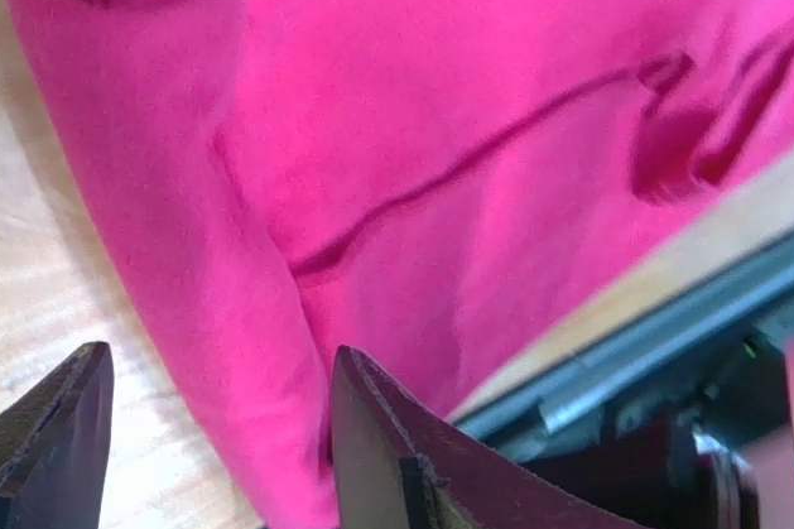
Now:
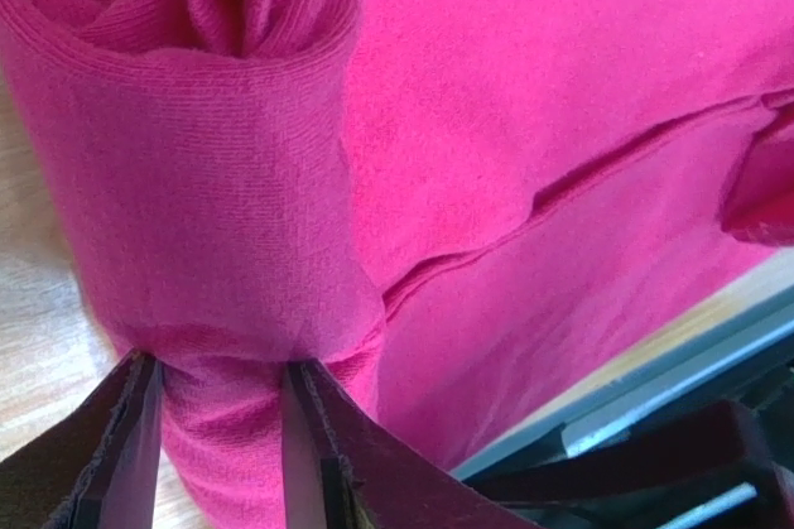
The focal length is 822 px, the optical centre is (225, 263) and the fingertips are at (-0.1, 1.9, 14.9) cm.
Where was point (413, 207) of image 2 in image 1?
[359, 159]
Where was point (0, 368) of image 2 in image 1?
[67, 284]
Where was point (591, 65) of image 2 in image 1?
[489, 47]
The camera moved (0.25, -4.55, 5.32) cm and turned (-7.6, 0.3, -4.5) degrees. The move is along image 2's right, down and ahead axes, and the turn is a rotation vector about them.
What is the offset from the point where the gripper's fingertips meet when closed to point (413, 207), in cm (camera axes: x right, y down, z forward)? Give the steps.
Same point in image 1: (359, 159)
Lens distortion: small
Corrected for the turn = (359, 159) rotated by (7.6, -0.3, 4.5) degrees = (370, 57)
Parallax in y = 57 - 207 = -150 px
Pixels from centre = 57 - 263 = -206 px
Depth = (focal length · move down - pixels from centre · move ahead) / parallax = (822 · (-4.55) - (-206) · 5.32) / (-150) = (-3740.1 - (-1095.92)) / (-150) = -2644.18 / (-150) = 17.6 cm
Right of the camera = (x - centre x) · depth / focal length = (413 - 225) · 17.6 / 822 = 4.0 cm
Down from the camera = (y - centre y) · depth / focal length = (207 - 263) · 17.6 / 822 = -1.2 cm
From the fingertips = (right, down, depth) - fingertips = (4.0, -1.2, 17.6) - (-0.1, 1.9, 14.9) = (4.1, -3.1, 2.7) cm
Between the fingers? no
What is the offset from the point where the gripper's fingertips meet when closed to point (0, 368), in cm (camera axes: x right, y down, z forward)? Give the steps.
Same point in image 1: (67, 284)
Lens distortion: small
Corrected for the turn = (67, 284) rotated by (7.6, -0.3, 4.5) degrees = (65, 162)
Parallax in y = 162 - 368 = -206 px
Pixels from centre = 162 - 263 = -101 px
Depth = (focal length · move down - pixels from centre · move ahead) / parallax = (822 · (-4.55) - (-101) · 5.32) / (-206) = (-3740.1 - (-537.32)) / (-206) = -3202.78 / (-206) = 15.5 cm
Right of the camera = (x - centre x) · depth / focal length = (0 - 225) · 15.5 / 822 = -4.2 cm
Down from the camera = (y - centre y) · depth / focal length = (368 - 263) · 15.5 / 822 = 2.0 cm
From the fingertips = (right, down, depth) - fingertips = (-4.2, 2.0, 15.5) - (-0.1, 1.9, 14.9) = (-4.1, 0.1, 0.6) cm
Between the fingers? maybe
